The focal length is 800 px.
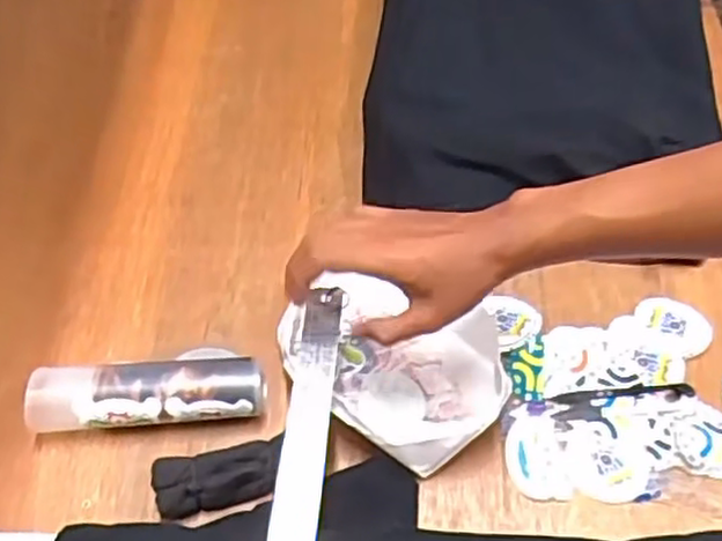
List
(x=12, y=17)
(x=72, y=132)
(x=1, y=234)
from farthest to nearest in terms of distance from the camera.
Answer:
(x=12, y=17) > (x=72, y=132) > (x=1, y=234)

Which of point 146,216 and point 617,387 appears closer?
point 617,387

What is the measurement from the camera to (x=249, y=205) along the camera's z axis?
31.44 inches

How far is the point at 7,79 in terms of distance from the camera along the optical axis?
0.915 meters

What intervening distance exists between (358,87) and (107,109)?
0.915 feet

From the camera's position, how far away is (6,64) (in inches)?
36.87

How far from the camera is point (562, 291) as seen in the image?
74.4 centimetres

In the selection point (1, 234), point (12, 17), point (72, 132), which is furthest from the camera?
point (12, 17)

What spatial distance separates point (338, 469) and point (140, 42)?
1.898 ft

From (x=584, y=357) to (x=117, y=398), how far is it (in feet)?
1.276

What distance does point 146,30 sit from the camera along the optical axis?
0.946 metres

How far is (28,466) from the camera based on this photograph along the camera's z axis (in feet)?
2.132

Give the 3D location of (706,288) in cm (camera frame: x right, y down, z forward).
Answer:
(31.0, 1.6, 72.1)

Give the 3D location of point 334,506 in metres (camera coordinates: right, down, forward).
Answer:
(-0.020, 0.180, 0.608)

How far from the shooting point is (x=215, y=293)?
2.380 feet

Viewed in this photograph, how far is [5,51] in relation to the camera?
0.952 m

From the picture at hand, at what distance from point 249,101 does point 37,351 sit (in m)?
0.356

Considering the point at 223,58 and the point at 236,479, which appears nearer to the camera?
the point at 236,479

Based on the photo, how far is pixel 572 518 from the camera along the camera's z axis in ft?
2.024

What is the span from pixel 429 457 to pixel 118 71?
59.1 cm

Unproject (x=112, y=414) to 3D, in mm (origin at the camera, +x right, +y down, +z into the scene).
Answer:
(-196, 114, 631)

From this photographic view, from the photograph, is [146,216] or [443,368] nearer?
[443,368]

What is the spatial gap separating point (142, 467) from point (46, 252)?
23.9 cm
